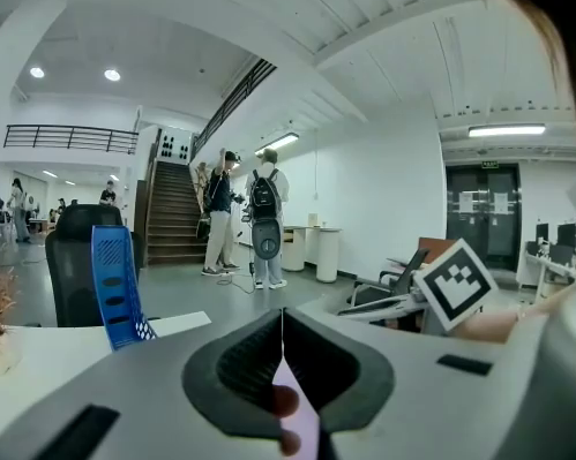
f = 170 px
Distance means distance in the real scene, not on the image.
### Distance of the point at 193,108 relative to the point at 413,98?
approximately 23.1 feet

### Please compute the straight-line distance between the point at 379,244 and the point at 387,168.
approximately 3.5 feet

### Depth check: which is nearer the camera, the point at 378,74 or the point at 413,98?
the point at 378,74

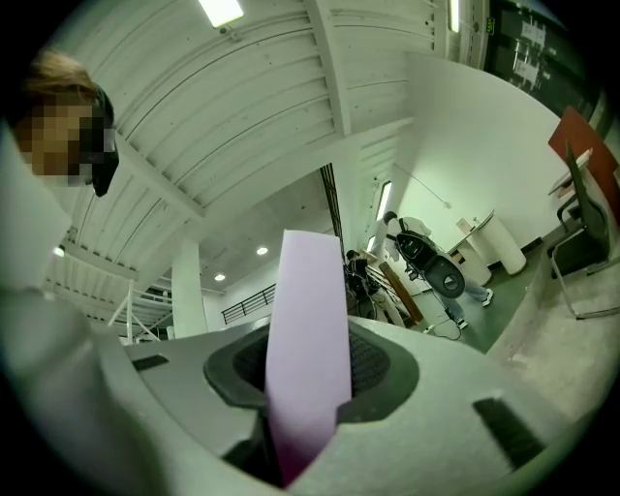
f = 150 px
### Distance of the point at 343,227 relative to the point at 239,166?
approximately 10.2 feet

### Please compute the straight-line distance between the point at 383,157 and the point at 321,139.
approximately 4.6 feet

### Depth check: which is nearer the camera, the point at 343,227 or the point at 383,157?
the point at 383,157

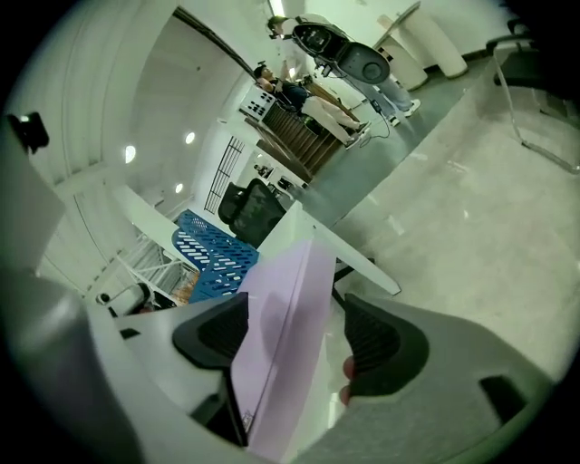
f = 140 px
### Distance of the holder @ 212,255 relative to the point at 282,176?
approximately 9.6 feet

### Please compute the straight-line distance between the point at 203,201 and the point at 201,189.
approximately 2.4 feet

### Depth check: which is nearer the camera, the point at 201,189 or the holder @ 212,255?
the holder @ 212,255

